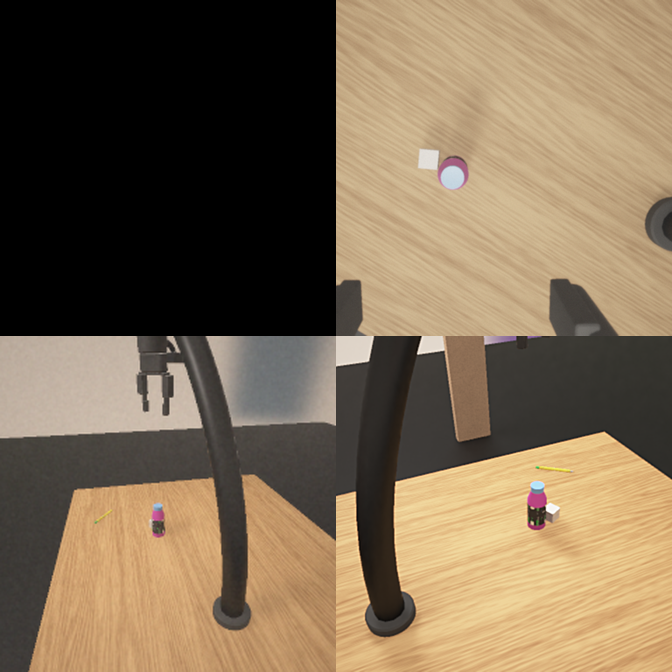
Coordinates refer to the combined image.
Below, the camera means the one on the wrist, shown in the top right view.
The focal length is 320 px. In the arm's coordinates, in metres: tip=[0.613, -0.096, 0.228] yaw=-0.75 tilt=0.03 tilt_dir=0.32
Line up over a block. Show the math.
Block: pixel (428, 159)
Spot straight below the gripper: (459, 183)
Offset right in the image ≈ -0.047 m
Offset up in the image ≈ 0.026 m
Image right, in the arm's axes = (cos(yaw), sin(yaw)) = (cos(-0.75), sin(-0.75)) = (0.732, -0.682)
Image up, in the arm's axes = (-sin(yaw), cos(yaw)) = (0.682, 0.732)
Move = offset right · image right + offset up · image up = -0.047 · (0.732, -0.682) + 0.026 · (0.682, 0.732) = (-0.017, 0.051) m
New position = tip + move = (0.613, -0.096) + (-0.017, 0.051) = (0.596, -0.045) m
Length of the move = √((-0.017)² + 0.051²) = 0.054 m
Lined up before the move (within 0.02 m)? 0.054 ≥ 0.02, so no
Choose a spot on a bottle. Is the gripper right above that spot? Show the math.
Bottle: pixel (453, 172)
Spot straight below the gripper: (459, 183)
Offset right in the image ≈ -0.008 m
Offset up in the image ≈ 0.014 m
Image right, in the arm's axes = (cos(yaw), sin(yaw)) = (cos(-0.75), sin(-0.75)) = (0.732, -0.682)
Image up, in the arm's axes = (-sin(yaw), cos(yaw)) = (0.682, 0.732)
Move = offset right · image right + offset up · image up = -0.008 · (0.732, -0.682) + 0.014 · (0.682, 0.732) = (0.004, 0.016) m
New position = tip + move = (0.613, -0.096) + (0.004, 0.016) = (0.617, -0.080) m
Length of the move = √(0.004² + 0.016²) = 0.016 m
Lined up (within 0.02 m)? 0.016 < 0.02, so yes
